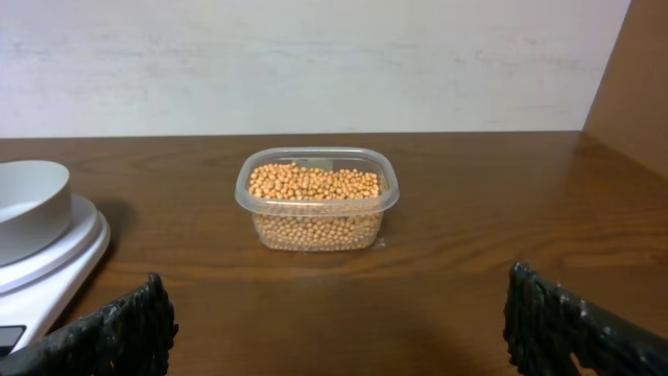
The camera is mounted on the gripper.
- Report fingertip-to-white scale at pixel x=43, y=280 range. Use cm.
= 31
